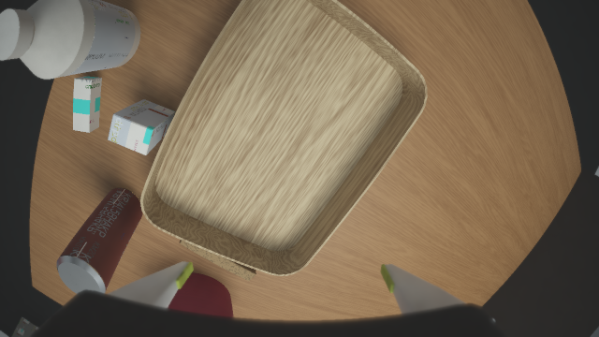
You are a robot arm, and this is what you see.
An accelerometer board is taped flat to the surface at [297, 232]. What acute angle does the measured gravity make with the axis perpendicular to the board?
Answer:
Roughly 1°
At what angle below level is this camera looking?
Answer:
Roughly 64°
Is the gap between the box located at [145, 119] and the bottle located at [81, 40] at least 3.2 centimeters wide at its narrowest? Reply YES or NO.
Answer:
YES
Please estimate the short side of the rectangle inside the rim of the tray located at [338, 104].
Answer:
Roughly 19.7 centimeters
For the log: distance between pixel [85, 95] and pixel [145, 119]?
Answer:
Roughly 9.2 centimeters
